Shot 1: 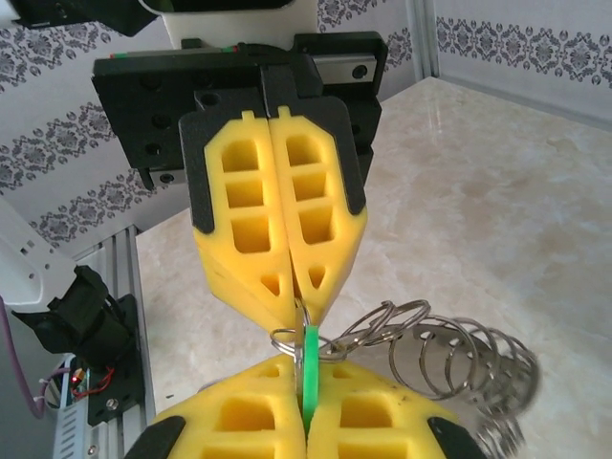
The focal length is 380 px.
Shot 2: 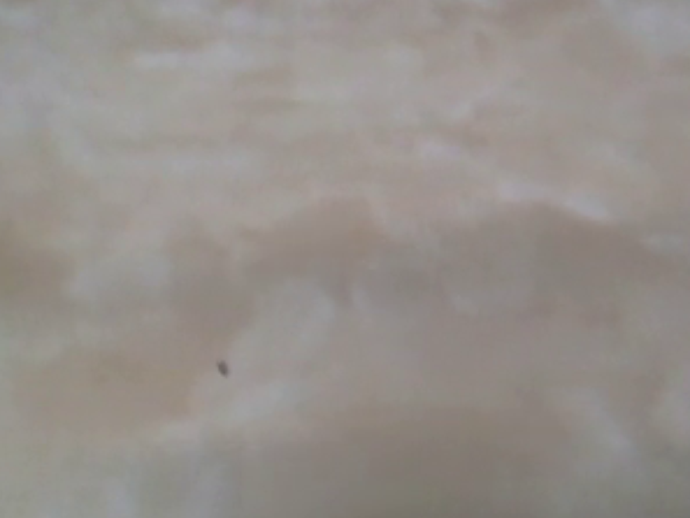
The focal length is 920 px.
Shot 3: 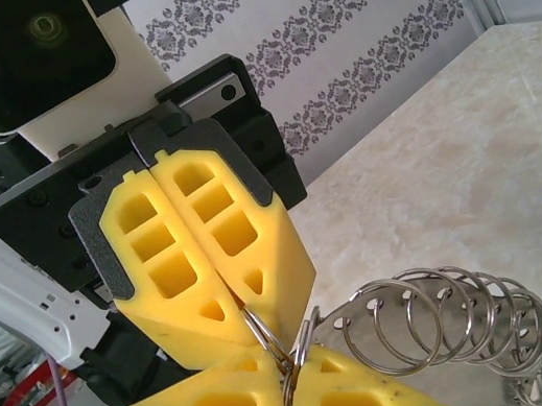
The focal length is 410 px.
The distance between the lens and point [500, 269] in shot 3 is 352 mm.
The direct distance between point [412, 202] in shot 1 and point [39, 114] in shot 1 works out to 611 mm.
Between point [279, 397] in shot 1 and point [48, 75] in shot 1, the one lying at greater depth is point [48, 75] in shot 1.
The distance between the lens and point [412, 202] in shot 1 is 551 mm.
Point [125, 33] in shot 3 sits 128 mm from the camera.
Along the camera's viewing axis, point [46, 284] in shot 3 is 437 mm out.
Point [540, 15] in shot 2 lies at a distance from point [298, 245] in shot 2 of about 127 mm.
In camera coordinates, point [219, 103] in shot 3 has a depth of 159 mm.
